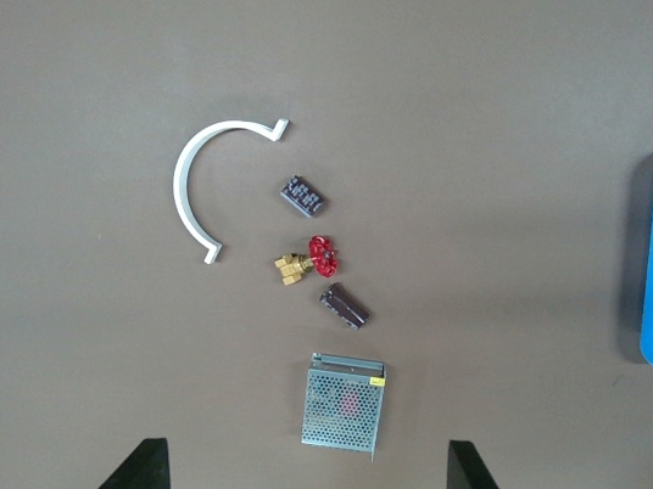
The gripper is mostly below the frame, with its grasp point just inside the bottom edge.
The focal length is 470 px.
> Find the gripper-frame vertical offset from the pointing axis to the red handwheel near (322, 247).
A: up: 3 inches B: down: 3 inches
A
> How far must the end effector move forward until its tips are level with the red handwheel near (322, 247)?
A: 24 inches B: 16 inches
B
